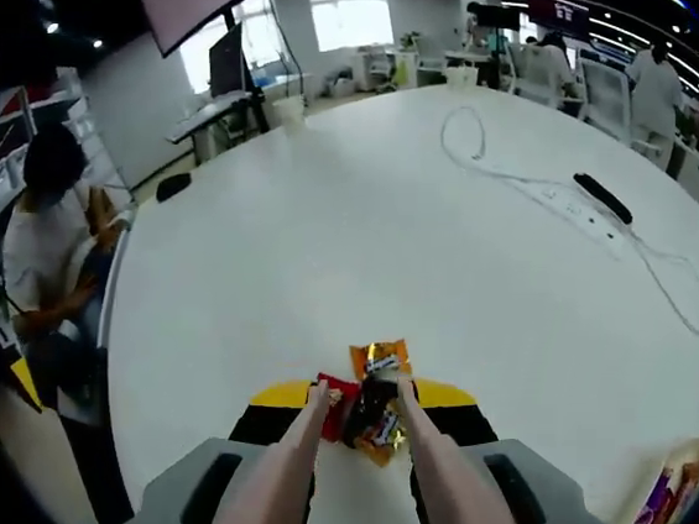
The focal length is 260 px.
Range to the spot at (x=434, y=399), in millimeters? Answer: Maybe 81mm.
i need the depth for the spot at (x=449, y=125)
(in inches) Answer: Roughly 17.8in.
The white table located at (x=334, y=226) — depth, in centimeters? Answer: Somewhere near 28.7cm.
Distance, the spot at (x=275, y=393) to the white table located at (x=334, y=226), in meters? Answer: Best guess: 0.219m.
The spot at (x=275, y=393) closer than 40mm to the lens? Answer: Nope.
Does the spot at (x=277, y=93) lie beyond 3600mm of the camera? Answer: Nope.
